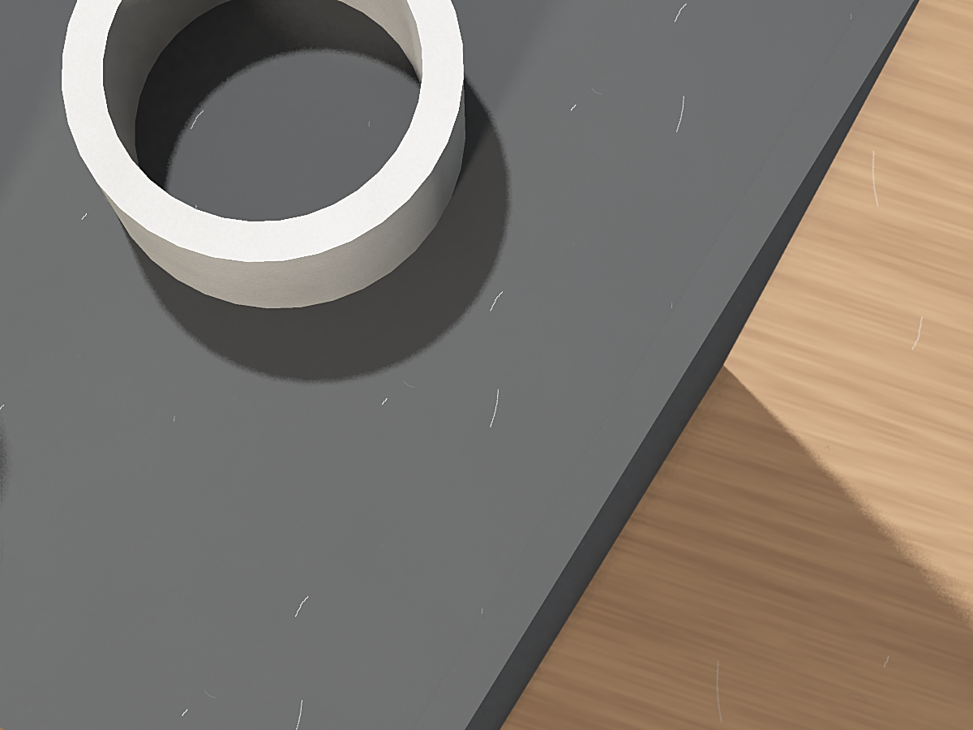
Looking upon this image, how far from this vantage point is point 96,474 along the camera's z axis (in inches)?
21.36

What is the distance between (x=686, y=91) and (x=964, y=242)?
2.035 feet

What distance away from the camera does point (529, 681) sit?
1.094 metres

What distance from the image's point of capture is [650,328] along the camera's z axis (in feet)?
1.805

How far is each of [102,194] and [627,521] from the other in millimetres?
600

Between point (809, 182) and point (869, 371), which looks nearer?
point (809, 182)

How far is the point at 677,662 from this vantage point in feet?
3.626

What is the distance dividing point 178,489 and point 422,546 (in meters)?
0.063

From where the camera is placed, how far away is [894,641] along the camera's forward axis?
1.107 metres

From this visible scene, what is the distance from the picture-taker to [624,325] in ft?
1.806

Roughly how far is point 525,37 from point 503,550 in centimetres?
13.4

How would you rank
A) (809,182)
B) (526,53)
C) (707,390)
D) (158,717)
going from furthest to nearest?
1. (707,390)
2. (809,182)
3. (526,53)
4. (158,717)

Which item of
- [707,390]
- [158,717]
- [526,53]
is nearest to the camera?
[158,717]

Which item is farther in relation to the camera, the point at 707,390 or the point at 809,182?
the point at 707,390

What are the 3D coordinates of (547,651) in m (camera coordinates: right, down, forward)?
(0.031, 0.146, 1.106)

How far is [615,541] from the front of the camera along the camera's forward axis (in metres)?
1.108

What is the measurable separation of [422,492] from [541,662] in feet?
1.892

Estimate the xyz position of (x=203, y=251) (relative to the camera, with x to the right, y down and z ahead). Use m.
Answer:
(-0.066, -0.027, 0.505)

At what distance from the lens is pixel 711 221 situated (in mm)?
556

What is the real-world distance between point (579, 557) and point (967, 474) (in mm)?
554

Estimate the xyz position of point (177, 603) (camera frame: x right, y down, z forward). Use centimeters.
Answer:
(-7.7, 5.9, 53.6)

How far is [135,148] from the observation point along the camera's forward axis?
1.832 ft

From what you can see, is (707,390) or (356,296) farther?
(707,390)
